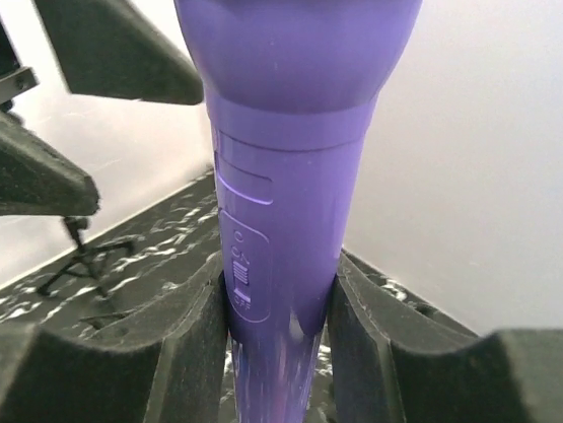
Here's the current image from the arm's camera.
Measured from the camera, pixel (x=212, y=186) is 37.0in away.
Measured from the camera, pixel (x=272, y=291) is 4.0in away.
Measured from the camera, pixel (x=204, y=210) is 34.5in away.
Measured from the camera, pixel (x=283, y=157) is 3.0in away.
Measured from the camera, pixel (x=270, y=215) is 3.4in away.
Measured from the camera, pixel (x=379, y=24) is 2.4in away.
